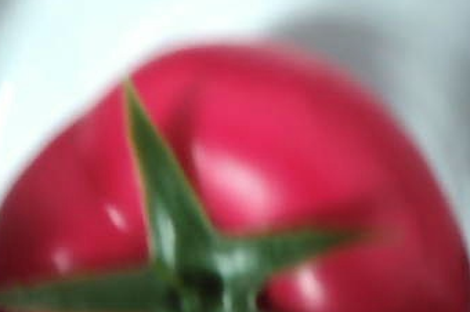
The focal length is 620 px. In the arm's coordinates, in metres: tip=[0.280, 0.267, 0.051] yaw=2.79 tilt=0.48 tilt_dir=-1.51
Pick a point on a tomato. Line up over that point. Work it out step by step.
Tomato: at (285, 149)
Going straight down, the gripper lands at: (266, 229)
Error right in the image: about 0.011 m
Error up in the image: about 0.018 m
Image right, in the arm's axes = (cos(yaw), sin(yaw)) = (cos(2.79), sin(2.79)) = (-0.939, 0.344)
Image up, in the arm's axes = (-sin(yaw), cos(yaw)) = (-0.344, -0.939)
Move = error right * image right + error up * image up = 0.011 * (-0.939, 0.344) + 0.018 * (-0.344, -0.939) = (-0.017, -0.013) m
Target = tip + move = (0.280, 0.267) + (-0.017, -0.013) = (0.263, 0.254) m
Distance to move = sqrt((-0.017)^2 + (-0.013)^2) = 0.021 m
Lined up already (within 0.02 m)? 0.021 >= 0.02, so no
